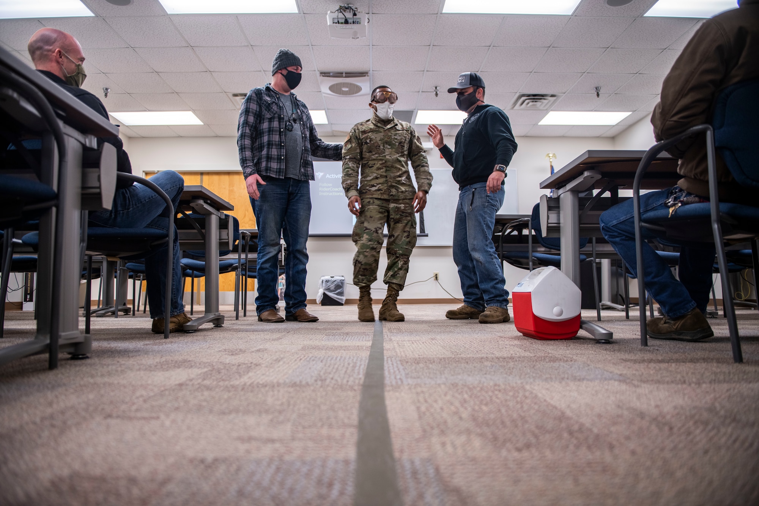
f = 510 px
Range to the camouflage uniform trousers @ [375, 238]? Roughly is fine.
roughly 12 feet
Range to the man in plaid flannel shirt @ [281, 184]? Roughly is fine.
roughly 12 feet
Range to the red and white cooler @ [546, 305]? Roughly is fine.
roughly 8 feet
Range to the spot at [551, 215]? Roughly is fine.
roughly 9 feet
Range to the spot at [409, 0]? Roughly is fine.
roughly 17 feet
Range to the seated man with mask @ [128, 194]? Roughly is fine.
roughly 8 feet
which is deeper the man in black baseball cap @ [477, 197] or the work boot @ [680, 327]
the man in black baseball cap
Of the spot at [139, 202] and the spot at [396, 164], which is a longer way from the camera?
the spot at [396, 164]
